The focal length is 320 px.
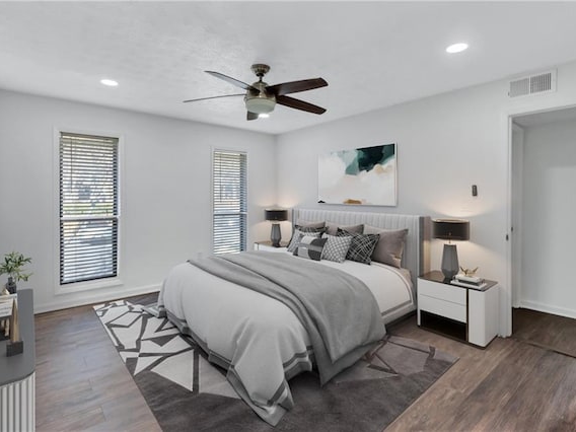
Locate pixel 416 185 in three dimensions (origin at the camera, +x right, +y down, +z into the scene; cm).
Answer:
(166, -40, 411)

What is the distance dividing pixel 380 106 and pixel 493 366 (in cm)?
327

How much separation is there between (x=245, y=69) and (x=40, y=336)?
342 cm

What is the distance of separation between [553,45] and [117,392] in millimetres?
4357

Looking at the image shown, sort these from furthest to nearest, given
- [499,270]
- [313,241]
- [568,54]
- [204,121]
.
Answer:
[204,121], [313,241], [499,270], [568,54]

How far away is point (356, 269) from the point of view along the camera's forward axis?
11.5 feet

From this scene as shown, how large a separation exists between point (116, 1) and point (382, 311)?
3367 millimetres

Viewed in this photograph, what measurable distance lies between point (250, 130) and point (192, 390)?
4.51 meters

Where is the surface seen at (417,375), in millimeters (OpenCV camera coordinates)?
(1042, 1285, 2558)

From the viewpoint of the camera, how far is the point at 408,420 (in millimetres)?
2057

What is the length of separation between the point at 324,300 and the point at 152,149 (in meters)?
3.55

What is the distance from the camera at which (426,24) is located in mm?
2284

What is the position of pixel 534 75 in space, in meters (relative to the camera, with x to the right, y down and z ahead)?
(2.40, -1.36, 3.08)

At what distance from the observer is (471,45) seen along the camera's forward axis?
258 cm

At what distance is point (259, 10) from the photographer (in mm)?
2114

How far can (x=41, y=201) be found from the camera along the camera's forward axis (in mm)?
3915

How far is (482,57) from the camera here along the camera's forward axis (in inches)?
110

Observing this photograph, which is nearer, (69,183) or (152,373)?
(152,373)

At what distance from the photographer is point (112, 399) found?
2294 millimetres

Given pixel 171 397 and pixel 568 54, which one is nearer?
pixel 171 397

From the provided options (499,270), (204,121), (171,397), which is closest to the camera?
(171,397)

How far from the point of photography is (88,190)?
432 centimetres

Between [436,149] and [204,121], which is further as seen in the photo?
[204,121]
